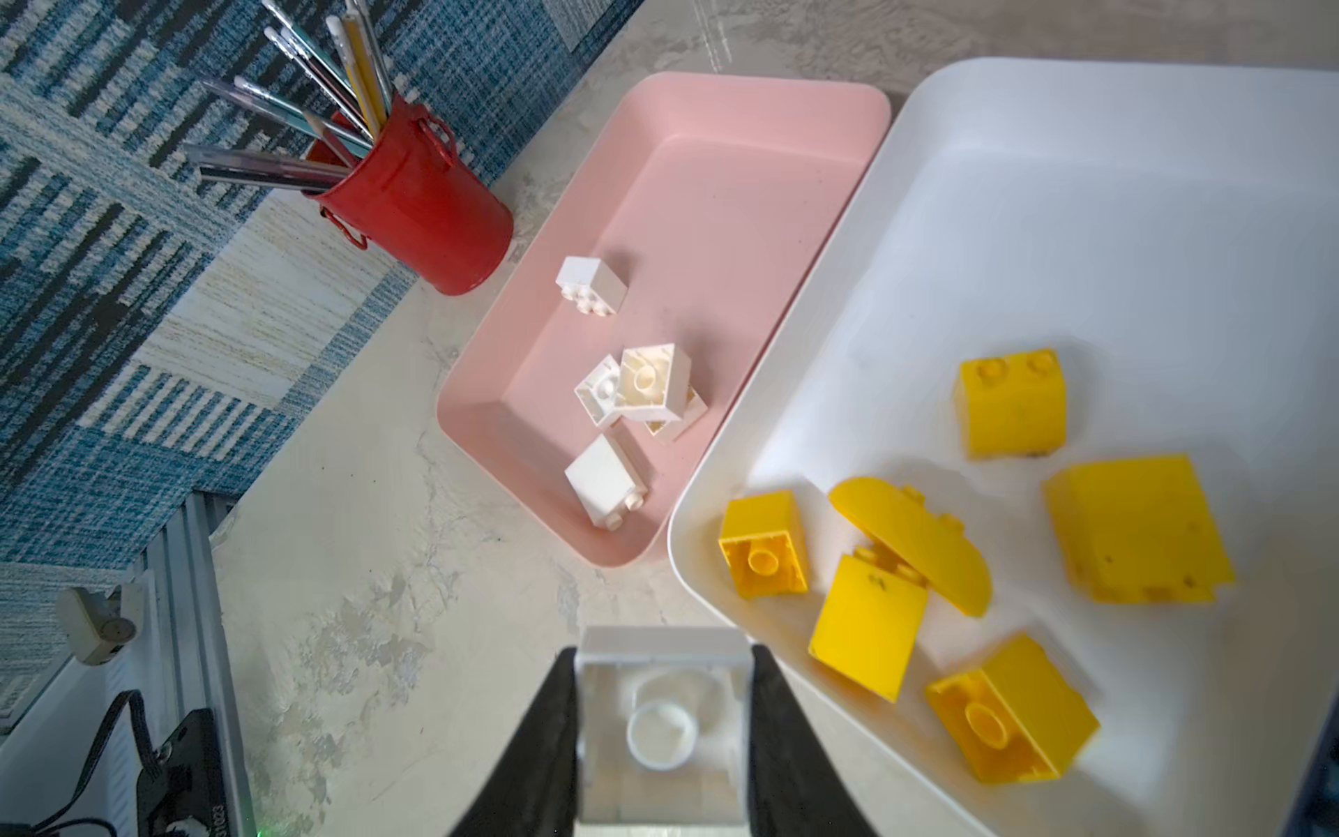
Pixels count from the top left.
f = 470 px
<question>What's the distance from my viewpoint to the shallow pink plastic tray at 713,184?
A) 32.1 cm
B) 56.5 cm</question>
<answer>A)</answer>
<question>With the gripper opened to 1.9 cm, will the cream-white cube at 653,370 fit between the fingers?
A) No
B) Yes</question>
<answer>A)</answer>
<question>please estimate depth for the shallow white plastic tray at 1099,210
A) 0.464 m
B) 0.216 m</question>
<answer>B)</answer>
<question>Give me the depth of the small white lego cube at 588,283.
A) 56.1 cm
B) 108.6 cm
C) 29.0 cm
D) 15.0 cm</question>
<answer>C)</answer>
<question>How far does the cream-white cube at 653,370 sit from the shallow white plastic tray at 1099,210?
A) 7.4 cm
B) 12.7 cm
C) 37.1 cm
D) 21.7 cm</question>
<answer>D)</answer>
